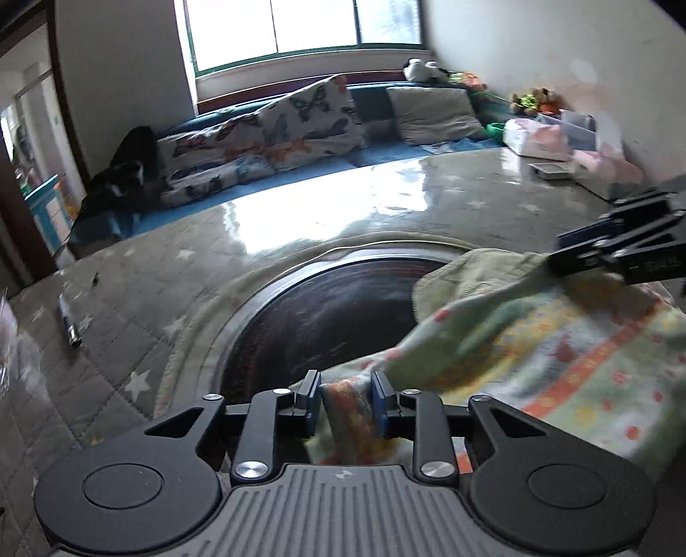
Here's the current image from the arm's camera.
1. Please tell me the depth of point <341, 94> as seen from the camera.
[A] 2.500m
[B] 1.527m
B
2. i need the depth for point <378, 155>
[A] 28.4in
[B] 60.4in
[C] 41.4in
B
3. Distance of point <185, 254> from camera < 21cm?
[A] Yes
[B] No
B
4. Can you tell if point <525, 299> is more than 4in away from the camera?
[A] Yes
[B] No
A
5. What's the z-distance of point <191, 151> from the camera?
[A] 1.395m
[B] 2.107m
A
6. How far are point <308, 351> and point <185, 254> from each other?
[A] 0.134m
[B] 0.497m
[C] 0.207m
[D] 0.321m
C
